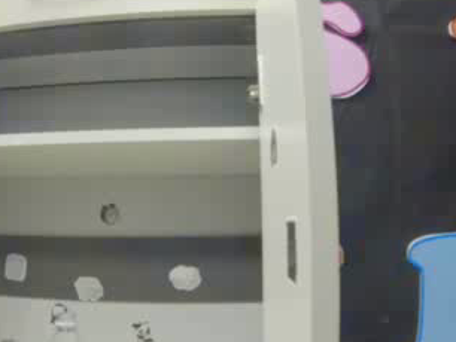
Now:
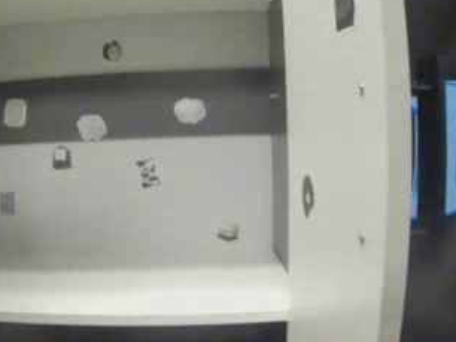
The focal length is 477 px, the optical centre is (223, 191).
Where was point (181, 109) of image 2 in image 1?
[176, 275]
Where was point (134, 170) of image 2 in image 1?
[130, 331]
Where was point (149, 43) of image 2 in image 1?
[146, 208]
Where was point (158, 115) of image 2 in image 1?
[154, 280]
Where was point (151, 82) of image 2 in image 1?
[147, 247]
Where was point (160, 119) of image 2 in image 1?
[156, 285]
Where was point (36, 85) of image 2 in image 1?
[36, 242]
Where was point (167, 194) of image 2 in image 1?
out of view
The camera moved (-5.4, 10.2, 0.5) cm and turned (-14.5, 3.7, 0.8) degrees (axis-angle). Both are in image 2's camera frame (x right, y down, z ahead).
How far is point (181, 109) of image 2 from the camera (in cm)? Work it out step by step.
Match in image 1: (176, 275)
Lens distortion: too large to triangulate
Depth by eye ≈ 74.8 cm
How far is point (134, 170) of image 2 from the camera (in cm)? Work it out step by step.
Match in image 1: (130, 331)
Lens distortion: too large to triangulate
Depth by eye ≈ 75.9 cm
